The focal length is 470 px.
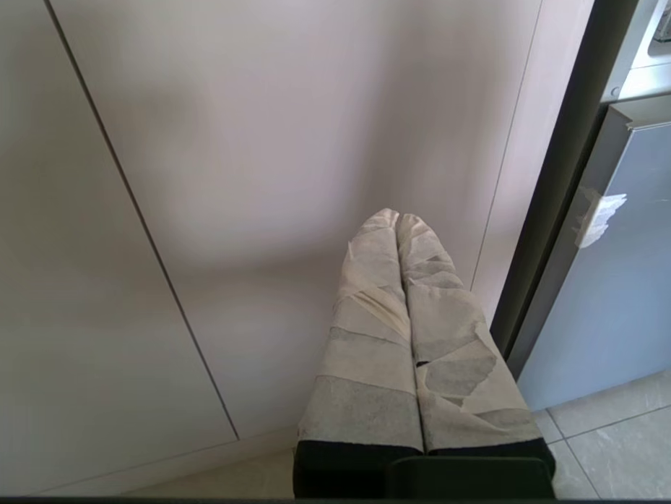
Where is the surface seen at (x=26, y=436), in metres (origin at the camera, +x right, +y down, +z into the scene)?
(-0.498, 0.297, 0.776)

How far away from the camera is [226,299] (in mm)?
670

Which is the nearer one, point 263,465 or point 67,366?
point 67,366

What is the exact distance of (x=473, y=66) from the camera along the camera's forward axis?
0.506m

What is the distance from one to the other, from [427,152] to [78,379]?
596 mm

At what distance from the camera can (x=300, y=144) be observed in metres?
0.521

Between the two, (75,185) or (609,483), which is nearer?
(75,185)

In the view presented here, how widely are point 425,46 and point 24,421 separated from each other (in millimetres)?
790

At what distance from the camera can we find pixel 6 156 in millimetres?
448

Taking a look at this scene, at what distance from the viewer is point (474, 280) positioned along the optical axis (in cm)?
79.4

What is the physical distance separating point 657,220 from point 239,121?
592mm

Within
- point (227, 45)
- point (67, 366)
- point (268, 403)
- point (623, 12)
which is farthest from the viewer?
point (268, 403)

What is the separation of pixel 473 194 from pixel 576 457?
0.759m

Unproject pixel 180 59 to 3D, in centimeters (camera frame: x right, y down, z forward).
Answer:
(-13.8, -17.1, 42.6)

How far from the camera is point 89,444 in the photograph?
0.846 m

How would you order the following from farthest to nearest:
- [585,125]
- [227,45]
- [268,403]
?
1. [268,403]
2. [585,125]
3. [227,45]

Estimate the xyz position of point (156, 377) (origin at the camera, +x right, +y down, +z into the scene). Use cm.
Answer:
(-28.4, 19.8, 75.9)

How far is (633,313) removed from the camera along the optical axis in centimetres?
85.3

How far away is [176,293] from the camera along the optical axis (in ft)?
2.090

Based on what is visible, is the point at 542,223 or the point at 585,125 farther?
the point at 542,223

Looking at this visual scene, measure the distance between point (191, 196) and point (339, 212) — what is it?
182mm

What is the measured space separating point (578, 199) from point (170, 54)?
0.535 metres

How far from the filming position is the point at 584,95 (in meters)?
0.575
